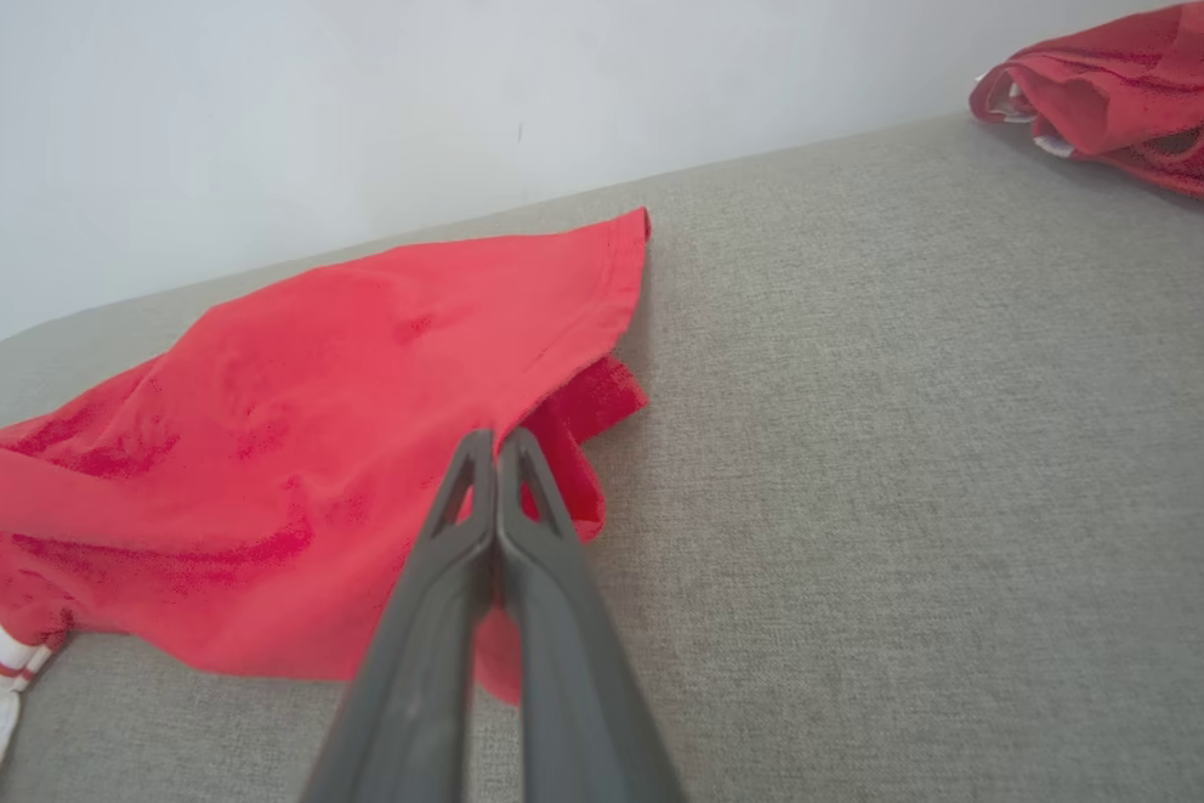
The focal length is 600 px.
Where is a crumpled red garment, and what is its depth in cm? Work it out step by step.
Pixel: (1151, 82)
Opposite edges: (1129, 173), (1153, 11)
Size in the image = √((1153 − 1129)² + (173 − 11)²) = 164 px
Physical size ≈ 6.2 cm
Depth = focal length × physical size / size in the image = 600 × 6.2 / 164 = 22.7 cm
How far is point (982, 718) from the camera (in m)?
0.139
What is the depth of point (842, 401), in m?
0.208
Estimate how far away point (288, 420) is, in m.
0.265
